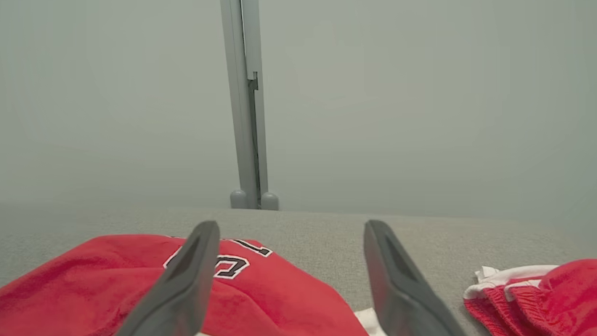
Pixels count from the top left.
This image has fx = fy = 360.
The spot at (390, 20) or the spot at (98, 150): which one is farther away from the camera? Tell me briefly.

the spot at (98, 150)

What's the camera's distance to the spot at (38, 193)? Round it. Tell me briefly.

I'd say 89 centimeters.

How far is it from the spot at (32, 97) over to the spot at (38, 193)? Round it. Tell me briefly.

Just about 25 centimeters.

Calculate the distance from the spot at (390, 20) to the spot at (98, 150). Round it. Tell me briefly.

Somewhere around 69 centimeters.

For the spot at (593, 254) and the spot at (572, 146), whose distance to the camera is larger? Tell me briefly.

The more distant is the spot at (572, 146).

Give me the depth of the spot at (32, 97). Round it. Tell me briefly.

About 79 centimeters from the camera.

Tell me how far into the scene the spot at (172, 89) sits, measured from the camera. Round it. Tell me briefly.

76 centimeters.

